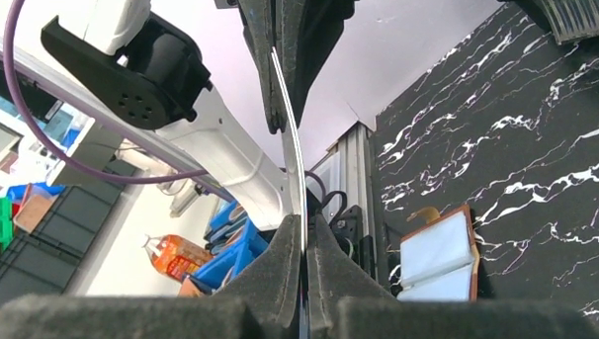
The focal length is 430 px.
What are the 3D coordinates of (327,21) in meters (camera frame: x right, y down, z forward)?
(0.014, -0.075, 0.215)

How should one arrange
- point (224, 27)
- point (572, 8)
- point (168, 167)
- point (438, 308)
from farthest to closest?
point (168, 167) → point (224, 27) → point (572, 8) → point (438, 308)

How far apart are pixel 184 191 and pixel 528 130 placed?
4.127 feet

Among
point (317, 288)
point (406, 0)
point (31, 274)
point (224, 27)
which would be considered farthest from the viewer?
point (31, 274)

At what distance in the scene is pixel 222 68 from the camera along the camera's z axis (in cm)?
78.9

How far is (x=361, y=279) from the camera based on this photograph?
0.287ft

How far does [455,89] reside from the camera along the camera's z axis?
0.65 metres

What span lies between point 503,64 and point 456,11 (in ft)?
0.51

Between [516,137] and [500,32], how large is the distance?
22.8 cm

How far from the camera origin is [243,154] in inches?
19.03

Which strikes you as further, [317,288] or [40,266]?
[40,266]

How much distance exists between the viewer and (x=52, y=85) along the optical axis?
78.0cm

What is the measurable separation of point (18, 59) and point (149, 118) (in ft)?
1.62

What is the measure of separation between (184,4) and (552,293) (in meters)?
0.66

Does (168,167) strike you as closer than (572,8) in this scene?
No

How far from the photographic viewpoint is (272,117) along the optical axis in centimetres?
18.5

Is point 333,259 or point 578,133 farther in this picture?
point 578,133

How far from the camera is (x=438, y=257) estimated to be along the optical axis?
472 mm

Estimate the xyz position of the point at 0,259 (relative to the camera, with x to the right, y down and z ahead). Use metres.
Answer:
(-1.440, 0.433, 2.085)

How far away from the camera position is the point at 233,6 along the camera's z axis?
23.4 centimetres

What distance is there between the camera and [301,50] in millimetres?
187

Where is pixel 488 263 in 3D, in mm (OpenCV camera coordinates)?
(192, 95, 428)

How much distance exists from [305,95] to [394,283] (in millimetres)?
385
